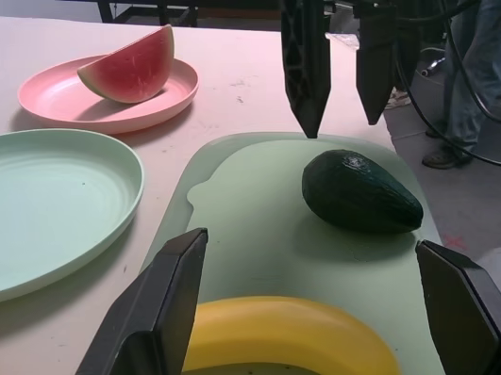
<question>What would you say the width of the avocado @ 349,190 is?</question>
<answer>The avocado @ 349,190: about 0.052 metres.</answer>
